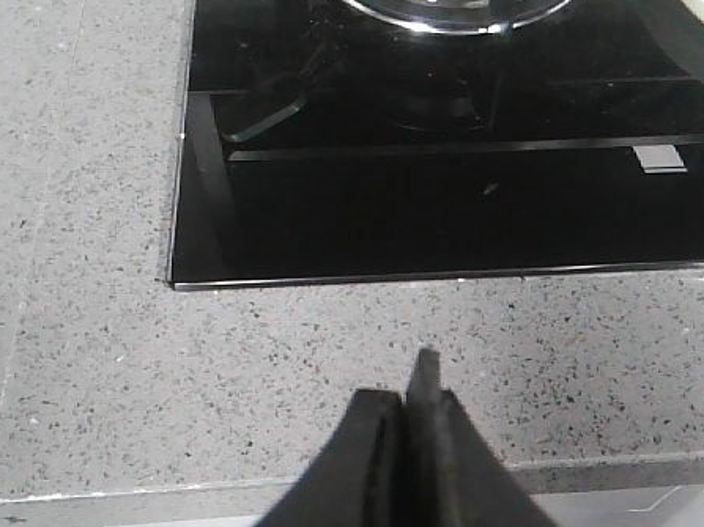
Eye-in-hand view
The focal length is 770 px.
Which lies at the greater depth: the point at (163,121) or the point at (37,335)? the point at (163,121)
Which of the point at (665,326) and the point at (465,118) is at the front, depth-wise? the point at (665,326)
Does the point at (585,90) or the point at (73,294) sit farther from the camera? the point at (585,90)
How far away from the viewer does the point at (185,287) sit? Round it. approx. 34 cm
Please give distance of the point at (163,121) from the point at (185,287). Round it. approx. 10 cm
Measure how far the point at (37,335) and the point at (665,326) are from each other. Round it. approx. 26 cm
